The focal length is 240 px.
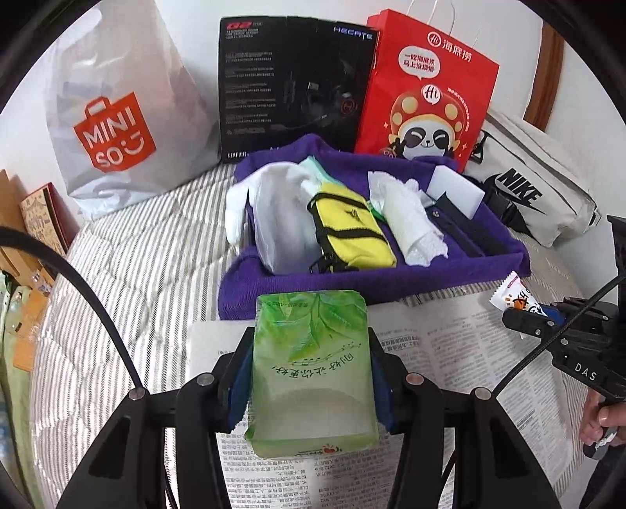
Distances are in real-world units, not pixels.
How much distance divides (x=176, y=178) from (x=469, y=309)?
15.29 inches

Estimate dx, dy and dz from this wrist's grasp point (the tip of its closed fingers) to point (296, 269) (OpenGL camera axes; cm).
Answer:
(-1.0, 3.6, -5.1)

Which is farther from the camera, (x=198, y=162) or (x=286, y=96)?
(x=198, y=162)

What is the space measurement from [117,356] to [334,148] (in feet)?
1.192

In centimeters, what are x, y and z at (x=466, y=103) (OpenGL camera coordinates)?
(26.4, 28.2, -26.2)

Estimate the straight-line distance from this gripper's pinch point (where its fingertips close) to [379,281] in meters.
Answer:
0.076

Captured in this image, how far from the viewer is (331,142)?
33.1cm

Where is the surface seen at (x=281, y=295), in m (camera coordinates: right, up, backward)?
(-0.013, -0.011, -0.112)

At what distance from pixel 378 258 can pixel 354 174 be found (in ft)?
0.618

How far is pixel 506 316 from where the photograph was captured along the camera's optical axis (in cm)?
15.8

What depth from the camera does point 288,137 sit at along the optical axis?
314 mm

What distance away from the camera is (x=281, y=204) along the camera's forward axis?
20.4cm

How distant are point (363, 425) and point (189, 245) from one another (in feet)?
0.737

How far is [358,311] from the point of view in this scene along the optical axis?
0.105m

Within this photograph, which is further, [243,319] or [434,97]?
[434,97]

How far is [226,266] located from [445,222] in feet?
0.905

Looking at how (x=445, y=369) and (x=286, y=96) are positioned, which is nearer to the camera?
(x=445, y=369)

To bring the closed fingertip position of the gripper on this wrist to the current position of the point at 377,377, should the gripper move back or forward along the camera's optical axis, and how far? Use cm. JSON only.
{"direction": "back", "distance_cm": 4.8}

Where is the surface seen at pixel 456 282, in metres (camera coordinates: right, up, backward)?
(0.150, -0.011, -0.213)

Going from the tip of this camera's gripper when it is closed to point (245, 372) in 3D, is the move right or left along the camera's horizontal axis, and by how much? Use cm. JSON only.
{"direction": "left", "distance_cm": 2.5}

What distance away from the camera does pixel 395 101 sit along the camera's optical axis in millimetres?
274

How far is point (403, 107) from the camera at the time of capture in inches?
11.04

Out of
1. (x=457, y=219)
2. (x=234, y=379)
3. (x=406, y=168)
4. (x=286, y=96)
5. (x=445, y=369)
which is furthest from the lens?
(x=406, y=168)

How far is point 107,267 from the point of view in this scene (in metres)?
0.197

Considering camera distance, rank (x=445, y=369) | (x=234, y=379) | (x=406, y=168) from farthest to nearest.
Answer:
(x=406, y=168) > (x=445, y=369) > (x=234, y=379)

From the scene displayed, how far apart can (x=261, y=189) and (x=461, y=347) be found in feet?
0.727

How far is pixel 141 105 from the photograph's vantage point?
0.156m
